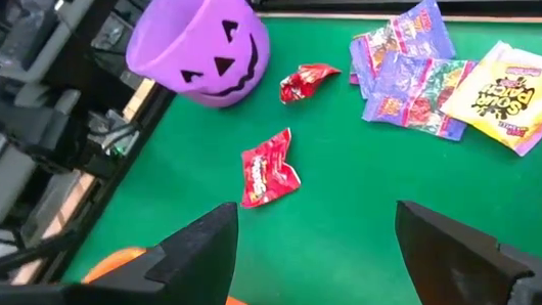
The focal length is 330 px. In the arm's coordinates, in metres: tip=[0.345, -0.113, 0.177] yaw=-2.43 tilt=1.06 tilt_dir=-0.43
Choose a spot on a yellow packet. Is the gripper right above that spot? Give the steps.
Yellow packet: pixel (511, 100)
Where the gripper would land: (457, 296)
Offset right in the image ~ 0.075 m
Offset up in the image ~ 0.132 m
Image right, in the arm's axes = (cos(yaw), sin(yaw)) = (cos(-2.43), sin(-2.43)) = (-0.757, -0.653)
Image up, in the arm's axes = (-sin(yaw), cos(yaw)) = (0.653, -0.757)
Move = offset right * image right + offset up * image up = 0.075 * (-0.757, -0.653) + 0.132 * (0.653, -0.757) = (0.029, -0.149) m
Target = tip + move = (0.345, -0.113) + (0.029, -0.149) = (0.374, -0.262) m
Distance to move = sqrt(0.029**2 + (-0.149)**2) = 0.152 m
Lined up (within 0.02 m)? 0.152 >= 0.02, so no
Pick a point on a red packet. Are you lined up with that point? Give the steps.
Red packet: pixel (272, 181)
Where the gripper would land: (457, 296)
Offset right in the image ~ -0.156 m
Offset up in the image ~ 0.132 m
Image right, in the arm's axes = (cos(yaw), sin(yaw)) = (cos(-2.43), sin(-2.43)) = (-0.757, -0.653)
Image up, in the arm's axes = (-sin(yaw), cos(yaw)) = (0.653, -0.757)
Move = offset right * image right + offset up * image up = -0.156 * (-0.757, -0.653) + 0.132 * (0.653, -0.757) = (0.204, 0.002) m
Target = tip + move = (0.345, -0.113) + (0.204, 0.002) = (0.549, -0.111) m
Distance to move = sqrt(0.204**2 + 0.002**2) = 0.204 m
Lined up (within 0.02 m)? 0.204 >= 0.02, so no
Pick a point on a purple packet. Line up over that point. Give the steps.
Purple packet: pixel (418, 81)
Where the gripper would land: (457, 296)
Offset right in the image ~ 0.015 m (as if seen from straight overhead; perspective puts the point's pixel left of the landing spot)
Offset up in the image ~ 0.185 m
Image right, in the arm's axes = (cos(yaw), sin(yaw)) = (cos(-2.43), sin(-2.43)) = (-0.757, -0.653)
Image up, in the arm's axes = (-sin(yaw), cos(yaw)) = (0.653, -0.757)
Move = offset right * image right + offset up * image up = 0.015 * (-0.757, -0.653) + 0.185 * (0.653, -0.757) = (0.109, -0.150) m
Target = tip + move = (0.345, -0.113) + (0.109, -0.150) = (0.454, -0.263) m
Distance to move = sqrt(0.109**2 + (-0.150)**2) = 0.185 m
Lined up already (within 0.02 m)? 0.185 >= 0.02, so no
